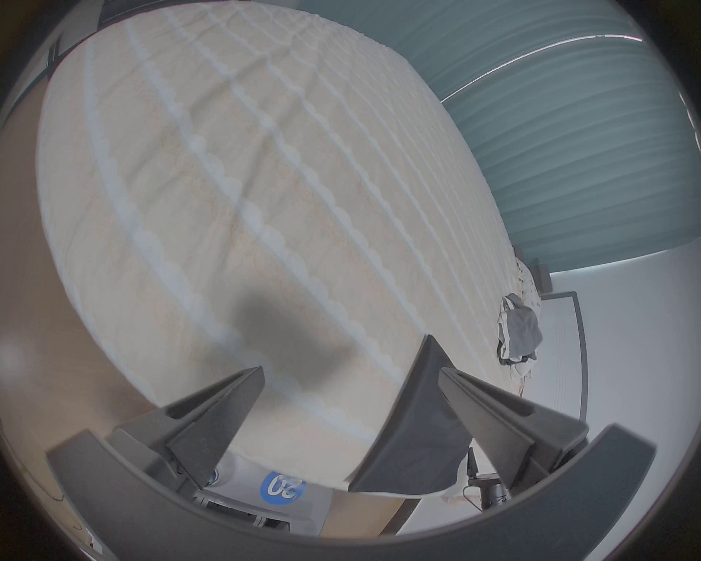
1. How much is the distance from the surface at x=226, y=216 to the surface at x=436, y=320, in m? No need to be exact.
0.29 m
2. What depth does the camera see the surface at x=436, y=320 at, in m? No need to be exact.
0.28 m
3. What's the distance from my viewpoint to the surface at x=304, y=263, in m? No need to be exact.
0.16 m
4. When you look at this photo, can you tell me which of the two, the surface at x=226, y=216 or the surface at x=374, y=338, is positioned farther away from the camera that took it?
the surface at x=374, y=338
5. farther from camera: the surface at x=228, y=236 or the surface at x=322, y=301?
the surface at x=322, y=301
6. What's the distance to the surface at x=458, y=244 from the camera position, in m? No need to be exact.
0.38 m
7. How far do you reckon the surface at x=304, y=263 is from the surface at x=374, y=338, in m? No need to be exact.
0.10 m
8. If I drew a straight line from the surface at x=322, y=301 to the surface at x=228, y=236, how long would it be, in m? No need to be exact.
0.09 m
